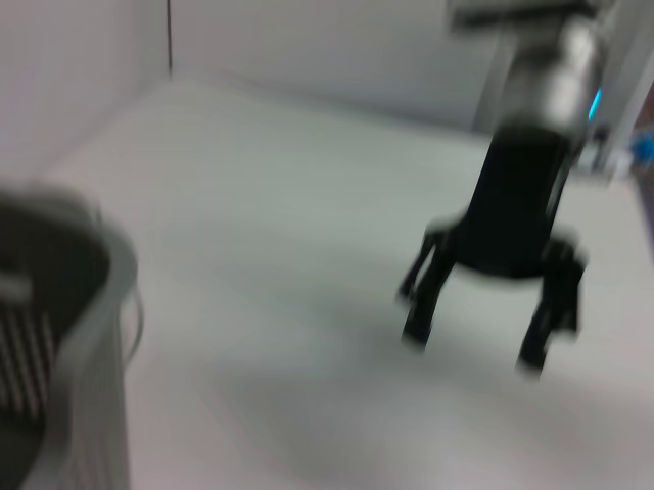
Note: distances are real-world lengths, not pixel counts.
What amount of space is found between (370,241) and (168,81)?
35.2 cm

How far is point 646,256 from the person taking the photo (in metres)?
0.588

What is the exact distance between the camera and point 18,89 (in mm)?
524

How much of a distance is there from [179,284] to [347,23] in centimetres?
39.5

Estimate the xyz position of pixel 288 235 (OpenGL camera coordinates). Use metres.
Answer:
(-0.028, 0.012, -0.549)

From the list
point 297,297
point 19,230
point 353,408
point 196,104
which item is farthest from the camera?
point 196,104

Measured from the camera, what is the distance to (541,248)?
12.60 inches

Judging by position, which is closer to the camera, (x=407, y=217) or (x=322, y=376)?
(x=322, y=376)

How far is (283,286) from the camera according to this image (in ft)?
1.637

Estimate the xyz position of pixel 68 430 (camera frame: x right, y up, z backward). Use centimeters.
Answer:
(-7.9, -5.8, -19.9)

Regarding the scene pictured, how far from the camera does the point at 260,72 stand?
77.2cm

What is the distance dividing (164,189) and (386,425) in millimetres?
306

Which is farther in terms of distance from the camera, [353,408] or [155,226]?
[155,226]

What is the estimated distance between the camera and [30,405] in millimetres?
353

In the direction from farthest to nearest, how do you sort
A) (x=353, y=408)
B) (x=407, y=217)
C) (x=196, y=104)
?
(x=196, y=104)
(x=407, y=217)
(x=353, y=408)

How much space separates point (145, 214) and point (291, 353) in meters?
0.198

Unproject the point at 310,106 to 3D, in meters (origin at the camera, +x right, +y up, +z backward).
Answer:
(-0.012, 0.170, -0.741)

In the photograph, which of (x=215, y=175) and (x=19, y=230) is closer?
(x=19, y=230)

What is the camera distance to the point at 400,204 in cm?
60.6

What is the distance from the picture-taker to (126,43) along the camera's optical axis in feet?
2.194

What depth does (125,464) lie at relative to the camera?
0.971ft

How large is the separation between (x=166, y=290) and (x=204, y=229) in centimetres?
8.1

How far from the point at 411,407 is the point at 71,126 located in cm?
42.1
